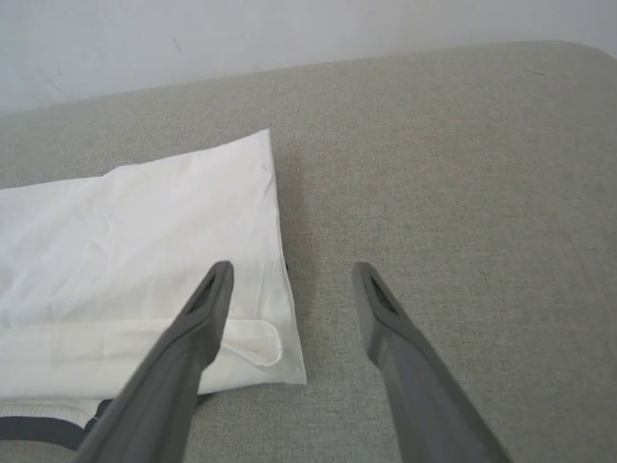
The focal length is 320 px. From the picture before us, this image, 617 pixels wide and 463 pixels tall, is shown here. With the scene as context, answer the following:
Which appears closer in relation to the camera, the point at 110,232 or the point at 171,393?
the point at 171,393

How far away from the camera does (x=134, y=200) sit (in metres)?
0.23

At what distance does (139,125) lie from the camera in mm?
332

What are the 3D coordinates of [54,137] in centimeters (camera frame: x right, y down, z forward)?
(-29.2, -10.8, 34.3)

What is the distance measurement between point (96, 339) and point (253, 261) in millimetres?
112

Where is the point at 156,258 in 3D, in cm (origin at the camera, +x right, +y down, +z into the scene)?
(-9.5, 1.7, 19.3)

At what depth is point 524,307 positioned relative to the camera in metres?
0.19

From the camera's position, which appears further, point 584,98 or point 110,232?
point 584,98

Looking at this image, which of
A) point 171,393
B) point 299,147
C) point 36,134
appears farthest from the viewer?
point 36,134

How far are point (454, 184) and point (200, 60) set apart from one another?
465mm

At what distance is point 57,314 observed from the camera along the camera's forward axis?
20.0 centimetres

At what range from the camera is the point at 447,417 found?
0.06 meters

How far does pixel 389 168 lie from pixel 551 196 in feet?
0.38

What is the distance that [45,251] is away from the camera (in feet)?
0.77

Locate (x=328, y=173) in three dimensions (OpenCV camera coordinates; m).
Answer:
(0.015, -0.047, 0.257)

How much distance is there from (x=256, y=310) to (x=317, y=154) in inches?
5.78

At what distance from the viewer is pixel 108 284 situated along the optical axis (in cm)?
20.2

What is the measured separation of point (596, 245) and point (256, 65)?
1.641 ft

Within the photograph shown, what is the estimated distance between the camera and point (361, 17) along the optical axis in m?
0.46

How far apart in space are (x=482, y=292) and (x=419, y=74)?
0.821 feet

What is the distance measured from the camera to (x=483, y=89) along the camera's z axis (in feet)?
1.02

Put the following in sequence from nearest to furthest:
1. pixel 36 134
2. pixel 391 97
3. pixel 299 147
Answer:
1. pixel 299 147
2. pixel 391 97
3. pixel 36 134
